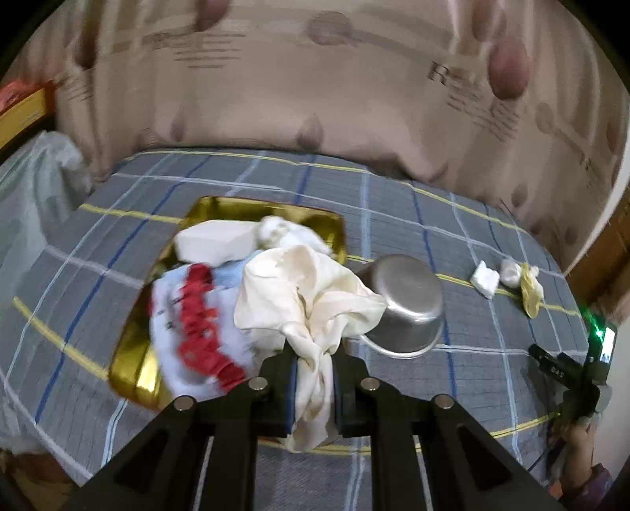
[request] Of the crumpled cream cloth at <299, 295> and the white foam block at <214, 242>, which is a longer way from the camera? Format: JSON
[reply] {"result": "white foam block"}
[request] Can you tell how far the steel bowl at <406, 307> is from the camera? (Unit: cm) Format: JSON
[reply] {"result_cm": 21.3}
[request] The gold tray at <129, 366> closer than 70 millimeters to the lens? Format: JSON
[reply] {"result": false}
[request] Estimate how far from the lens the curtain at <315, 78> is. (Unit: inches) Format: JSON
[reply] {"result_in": 14.0}
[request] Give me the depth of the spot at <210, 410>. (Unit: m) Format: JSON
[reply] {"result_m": 0.062}
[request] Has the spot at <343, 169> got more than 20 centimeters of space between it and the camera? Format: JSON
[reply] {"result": true}
